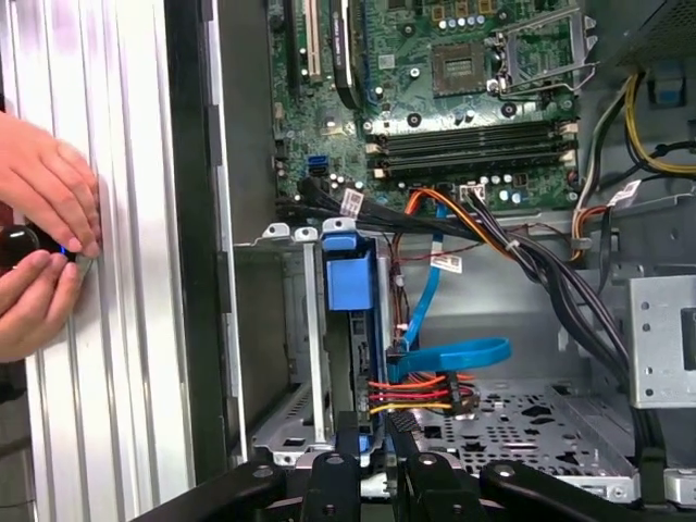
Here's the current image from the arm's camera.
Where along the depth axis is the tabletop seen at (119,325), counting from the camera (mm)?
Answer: Estimated at 426 millimetres.
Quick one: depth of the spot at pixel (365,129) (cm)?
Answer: I'd say 36.2 centimetres.
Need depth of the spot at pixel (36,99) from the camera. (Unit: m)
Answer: Estimated at 0.439 metres.
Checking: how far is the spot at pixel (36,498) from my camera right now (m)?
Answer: Roughly 0.447 metres.
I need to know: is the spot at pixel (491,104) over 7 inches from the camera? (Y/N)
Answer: Y
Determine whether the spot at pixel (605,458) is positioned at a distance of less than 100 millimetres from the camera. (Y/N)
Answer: N
